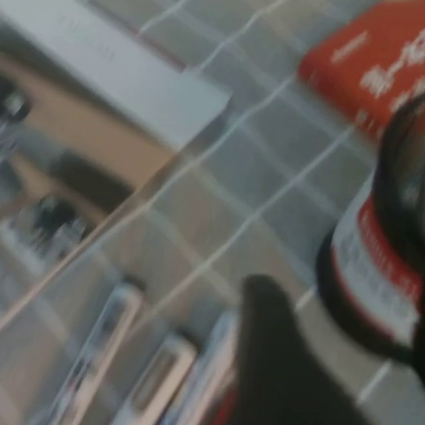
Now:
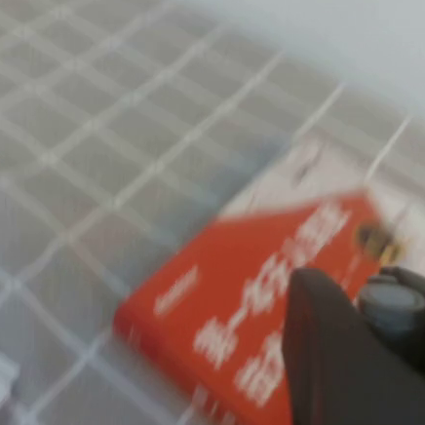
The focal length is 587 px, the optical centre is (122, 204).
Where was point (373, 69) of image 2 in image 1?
out of view
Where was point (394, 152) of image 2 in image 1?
out of view
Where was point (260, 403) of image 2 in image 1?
hidden
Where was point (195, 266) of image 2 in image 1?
[365, 31]
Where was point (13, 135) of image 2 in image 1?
out of view
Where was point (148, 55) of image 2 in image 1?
out of view
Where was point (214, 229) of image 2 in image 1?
[383, 6]
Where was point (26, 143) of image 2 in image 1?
out of view
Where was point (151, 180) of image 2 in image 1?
out of view
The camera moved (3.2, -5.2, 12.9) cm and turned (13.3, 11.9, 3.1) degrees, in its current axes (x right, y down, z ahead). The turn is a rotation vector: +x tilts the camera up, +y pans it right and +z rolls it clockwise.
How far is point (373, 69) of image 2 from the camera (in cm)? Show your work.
Match in image 1: out of view, so can't triangulate
Depth ~ 41.2 cm
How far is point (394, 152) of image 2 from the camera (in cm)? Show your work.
Match in image 1: out of view, so can't triangulate
Depth ~ 37.5 cm
